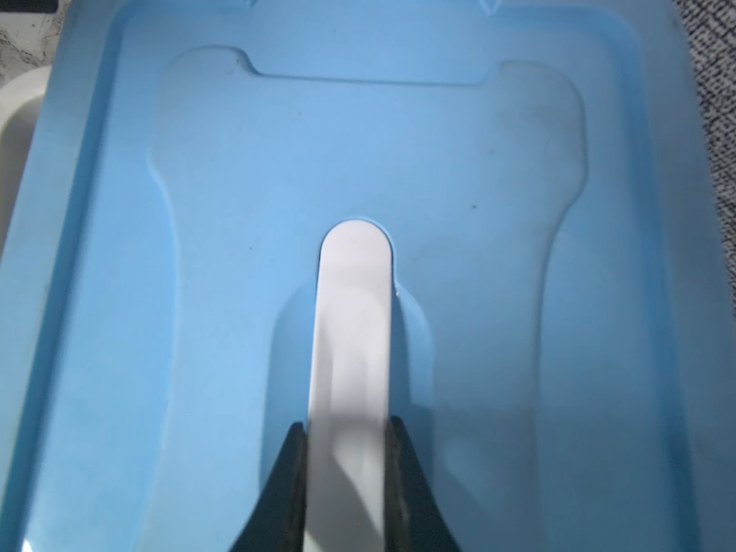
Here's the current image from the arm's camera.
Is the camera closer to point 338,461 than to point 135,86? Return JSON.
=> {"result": true}
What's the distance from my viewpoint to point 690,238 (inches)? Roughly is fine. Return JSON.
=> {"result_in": 4}
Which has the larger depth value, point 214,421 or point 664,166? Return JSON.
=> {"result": "point 664,166"}
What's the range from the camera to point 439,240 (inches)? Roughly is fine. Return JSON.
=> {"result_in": 4}
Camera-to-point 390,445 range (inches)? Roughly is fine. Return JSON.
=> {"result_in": 3}
